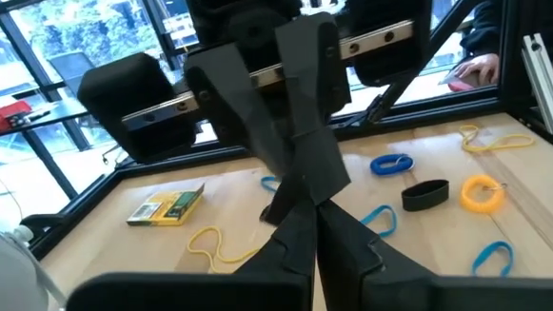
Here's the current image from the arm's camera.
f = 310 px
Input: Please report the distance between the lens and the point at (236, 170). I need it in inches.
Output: 22in.
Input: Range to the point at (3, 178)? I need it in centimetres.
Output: 346cm.
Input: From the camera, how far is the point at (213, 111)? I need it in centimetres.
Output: 16cm.
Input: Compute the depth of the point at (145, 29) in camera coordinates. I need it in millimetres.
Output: 2903mm.
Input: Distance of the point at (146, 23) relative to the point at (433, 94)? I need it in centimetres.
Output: 298cm.
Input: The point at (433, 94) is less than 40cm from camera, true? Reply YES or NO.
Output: NO.
